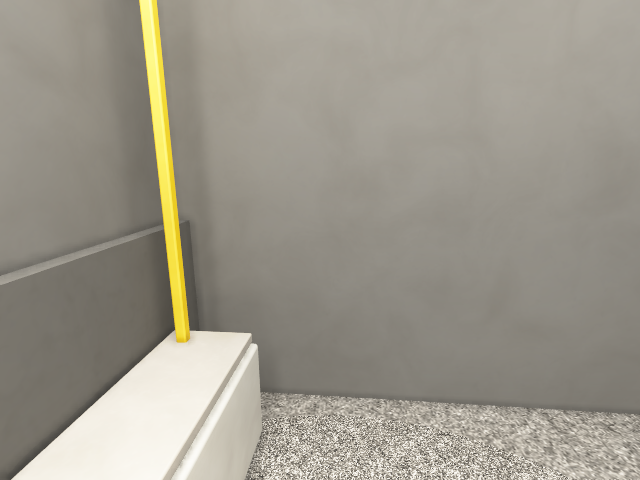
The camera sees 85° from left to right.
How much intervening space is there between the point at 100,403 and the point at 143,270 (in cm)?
53.2

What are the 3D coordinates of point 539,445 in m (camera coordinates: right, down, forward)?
(1.067, 0.999, 1.689)

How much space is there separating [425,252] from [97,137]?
5.115ft

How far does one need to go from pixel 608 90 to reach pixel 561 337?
1223 mm

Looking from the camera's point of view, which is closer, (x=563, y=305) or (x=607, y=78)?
(x=607, y=78)

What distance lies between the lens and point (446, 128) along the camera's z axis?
1.68 m

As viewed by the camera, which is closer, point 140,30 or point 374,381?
point 140,30

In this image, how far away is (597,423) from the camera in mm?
1826

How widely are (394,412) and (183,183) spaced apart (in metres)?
1.71

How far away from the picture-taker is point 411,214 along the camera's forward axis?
1.78 m

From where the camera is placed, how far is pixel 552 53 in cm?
156.3

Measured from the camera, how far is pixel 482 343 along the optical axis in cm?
189.3

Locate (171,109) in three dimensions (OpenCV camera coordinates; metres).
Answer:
(-0.768, -0.675, 1.796)

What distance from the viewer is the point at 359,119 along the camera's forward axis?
171.0 centimetres

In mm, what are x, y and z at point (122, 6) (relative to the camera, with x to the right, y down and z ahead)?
(-837, -989, 1472)

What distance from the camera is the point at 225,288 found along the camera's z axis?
1.98 meters

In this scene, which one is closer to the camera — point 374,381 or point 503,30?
point 503,30

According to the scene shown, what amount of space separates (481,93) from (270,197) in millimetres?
1139

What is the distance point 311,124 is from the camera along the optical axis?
1739 mm

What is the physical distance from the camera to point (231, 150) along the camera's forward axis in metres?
1.81

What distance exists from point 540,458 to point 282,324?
1.40m
